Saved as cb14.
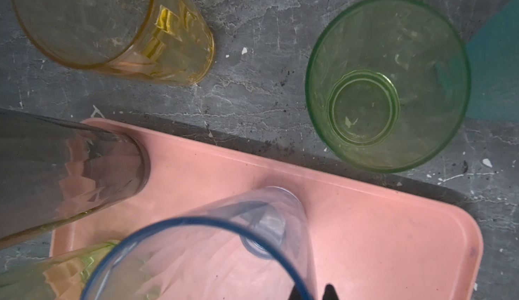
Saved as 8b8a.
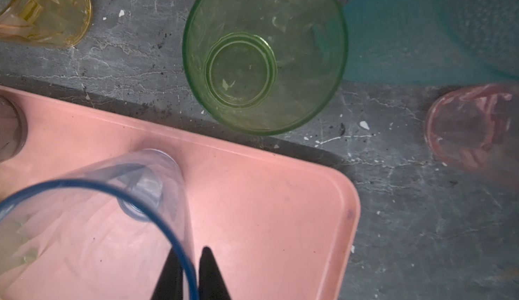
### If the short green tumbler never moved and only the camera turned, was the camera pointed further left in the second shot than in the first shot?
No

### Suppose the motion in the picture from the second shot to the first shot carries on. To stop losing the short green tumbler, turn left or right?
Right

